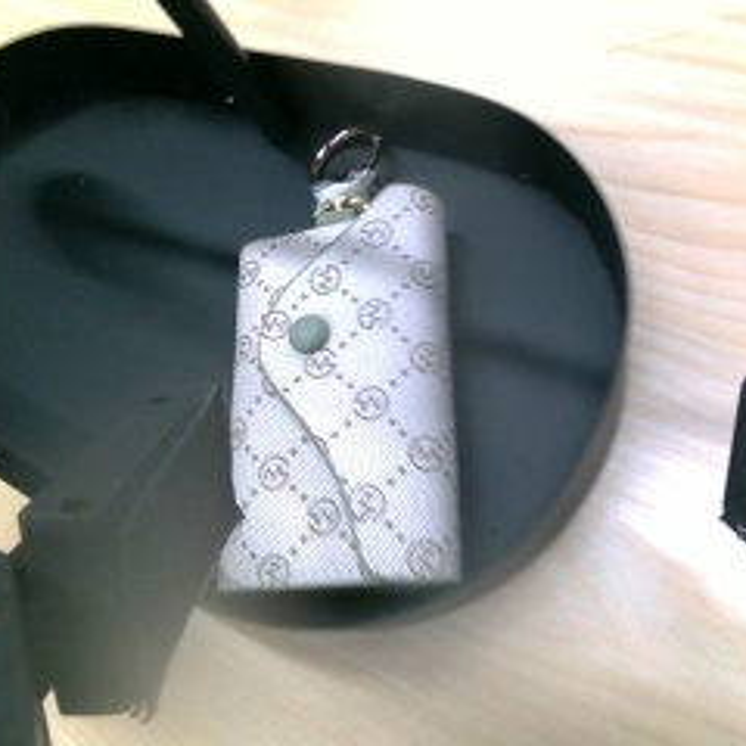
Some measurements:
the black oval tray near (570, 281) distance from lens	189 mm
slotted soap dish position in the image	No slotted soap dish in view
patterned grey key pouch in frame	Y
